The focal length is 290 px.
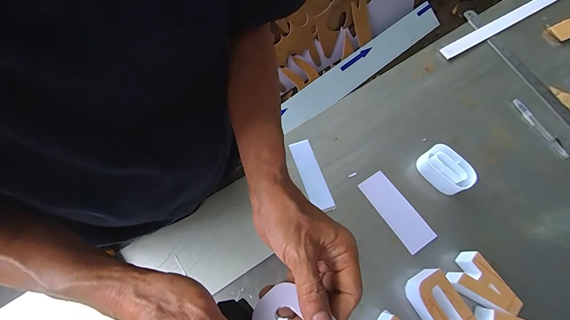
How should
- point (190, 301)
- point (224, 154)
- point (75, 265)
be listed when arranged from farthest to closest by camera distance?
point (224, 154)
point (75, 265)
point (190, 301)

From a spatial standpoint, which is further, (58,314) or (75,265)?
(58,314)

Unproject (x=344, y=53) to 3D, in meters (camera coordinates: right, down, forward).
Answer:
(0.302, -0.547, 1.492)

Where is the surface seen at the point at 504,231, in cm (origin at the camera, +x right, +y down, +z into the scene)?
(36.5, 11.9, 50.2)

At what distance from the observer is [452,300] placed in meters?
0.427

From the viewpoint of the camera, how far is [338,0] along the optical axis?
4.268ft

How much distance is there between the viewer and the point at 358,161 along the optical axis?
53.8cm

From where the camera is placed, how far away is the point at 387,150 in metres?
0.552

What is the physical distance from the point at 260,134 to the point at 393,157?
0.338m

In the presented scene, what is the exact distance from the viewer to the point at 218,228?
1.563ft

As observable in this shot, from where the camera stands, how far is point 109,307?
230 mm

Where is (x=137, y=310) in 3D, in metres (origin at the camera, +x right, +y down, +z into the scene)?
(-0.110, 0.112, 0.215)

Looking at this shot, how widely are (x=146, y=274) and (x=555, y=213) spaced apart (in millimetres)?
637

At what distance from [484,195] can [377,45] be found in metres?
1.211

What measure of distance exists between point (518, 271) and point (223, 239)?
482 mm

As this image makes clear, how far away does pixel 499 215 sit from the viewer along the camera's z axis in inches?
20.14

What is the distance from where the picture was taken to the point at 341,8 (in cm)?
135.4

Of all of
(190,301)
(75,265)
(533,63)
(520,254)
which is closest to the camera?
(190,301)

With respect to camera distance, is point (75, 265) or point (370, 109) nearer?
point (75, 265)

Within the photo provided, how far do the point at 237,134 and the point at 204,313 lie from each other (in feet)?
0.585

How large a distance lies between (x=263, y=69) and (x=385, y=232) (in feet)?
1.134

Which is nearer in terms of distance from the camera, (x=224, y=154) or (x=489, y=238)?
(x=224, y=154)

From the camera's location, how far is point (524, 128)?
585 mm
